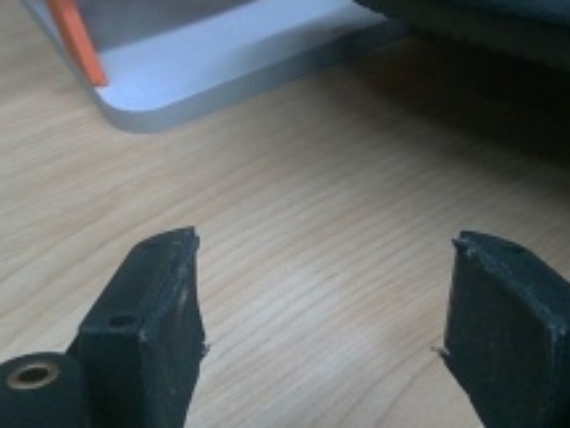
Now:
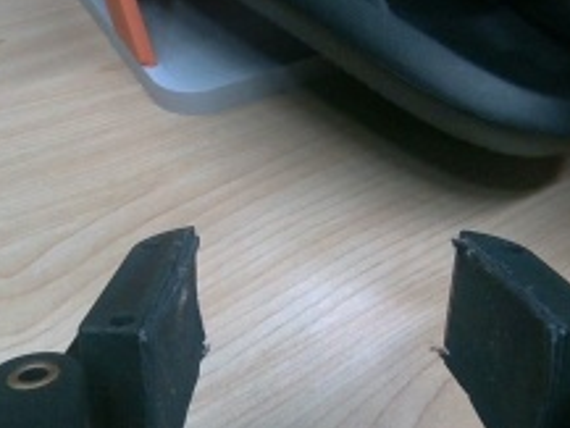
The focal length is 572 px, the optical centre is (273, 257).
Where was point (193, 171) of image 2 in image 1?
[147, 192]
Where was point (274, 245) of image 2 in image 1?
[228, 263]
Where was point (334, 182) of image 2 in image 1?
[289, 193]
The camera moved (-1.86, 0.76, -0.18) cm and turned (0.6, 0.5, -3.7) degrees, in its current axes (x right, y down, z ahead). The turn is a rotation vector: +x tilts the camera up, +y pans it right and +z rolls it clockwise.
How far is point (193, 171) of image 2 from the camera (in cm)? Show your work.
Same point in image 1: (147, 192)
Lens distortion: small
With the camera's turn undone = (147, 192) rotated by (-0.6, -0.5, 3.7) degrees = (146, 190)
Shift in x = 146 − 193 = -47 px
Pixels from centre = 146 − 273 = -127 px
Depth = (focal length × move right − pixels from centre × move ahead) / shift = (572 × (-1.86) − (-127) × (-0.18)) / (-47) = (-1063.92 − 22.86) / (-47) = -1086.78 / (-47) = 23.1 cm
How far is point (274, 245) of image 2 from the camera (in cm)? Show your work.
Same point in image 1: (228, 263)
Lens distortion: small
With the camera's turn undone = (228, 263) rotated by (-0.6, -0.5, 3.7) degrees = (222, 266)
Shift in x = 222 − 274 = -52 px
Pixels from centre = 222 − 273 = -51 px
Depth = (focal length × move right − pixels from centre × move ahead) / shift = (572 × (-1.86) − (-51) × (-0.18)) / (-52) = (-1063.92 − 9.18) / (-52) = -1073.1 / (-52) = 20.6 cm
